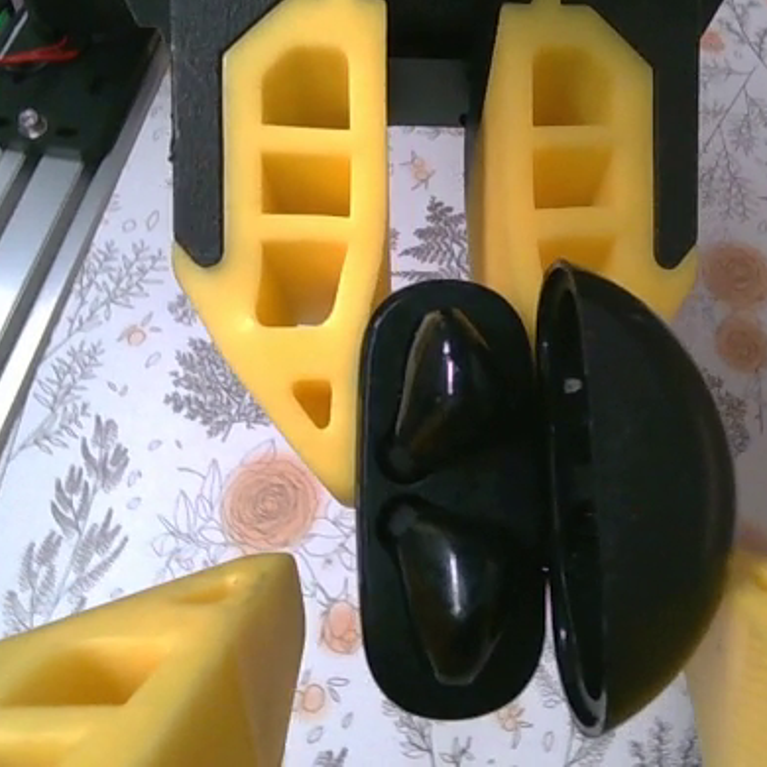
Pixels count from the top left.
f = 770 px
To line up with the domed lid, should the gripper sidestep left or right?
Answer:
right
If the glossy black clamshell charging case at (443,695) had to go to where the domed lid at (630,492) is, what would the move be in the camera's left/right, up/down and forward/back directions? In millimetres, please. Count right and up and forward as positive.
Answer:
[+18, +24, -10]
